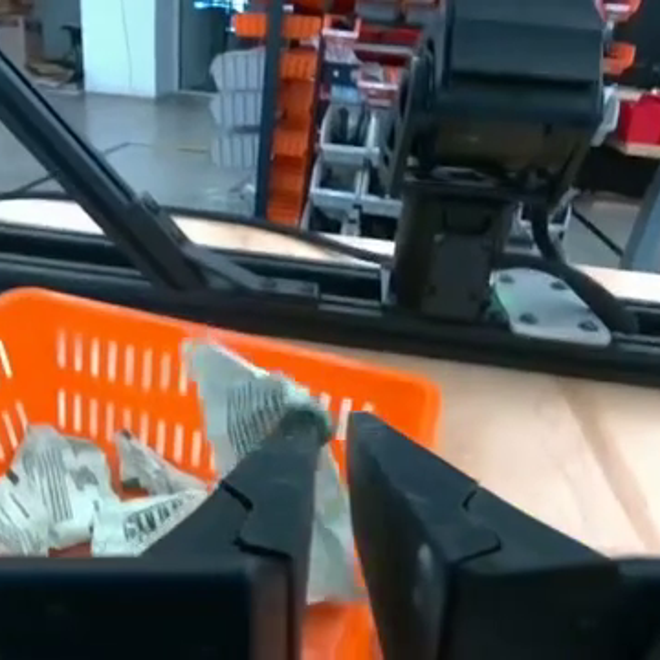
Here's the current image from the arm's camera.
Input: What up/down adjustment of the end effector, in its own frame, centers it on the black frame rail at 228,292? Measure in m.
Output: 0.032 m down
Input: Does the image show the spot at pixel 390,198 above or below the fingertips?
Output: above
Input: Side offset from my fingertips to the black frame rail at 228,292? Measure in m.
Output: 0.033 m to the left
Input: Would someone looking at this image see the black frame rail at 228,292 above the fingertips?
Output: yes
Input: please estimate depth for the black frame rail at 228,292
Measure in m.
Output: about 0.310 m
